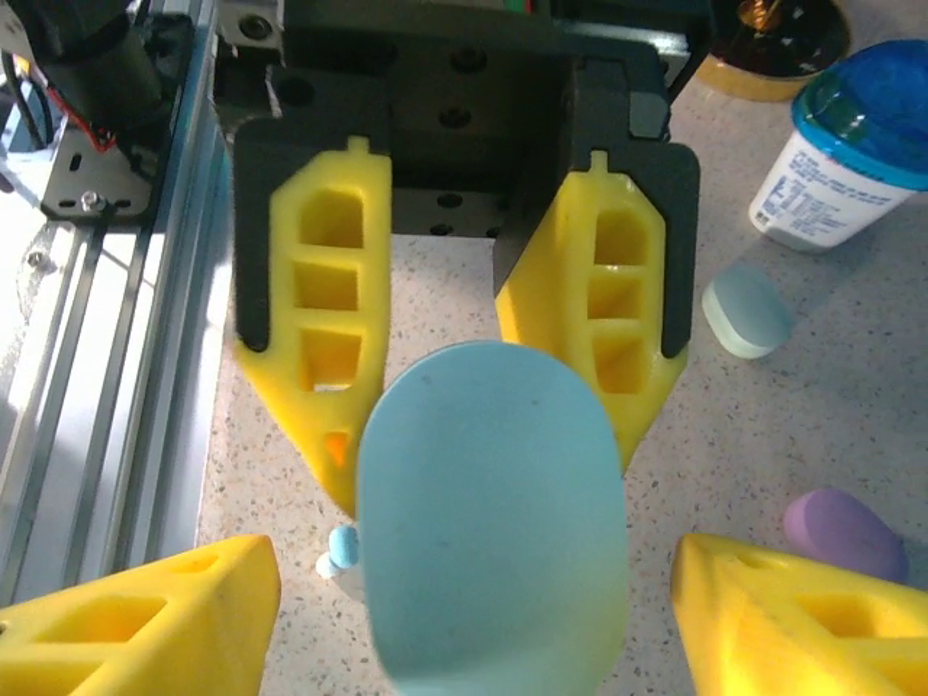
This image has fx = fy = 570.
Question: width of the pale blue oval case @ (747, 312) less than 7 cm? Write 1 for yes and 0 for no.
Answer: 1

Question: With the blue lid as the fixed target, is the pale blue oval case @ (747, 312) moved down or up in the image?
Answer: up

Question: in the photo, does the blue lid have to go down or up to get to the lilac oval case @ (844, 534)?
Answer: down

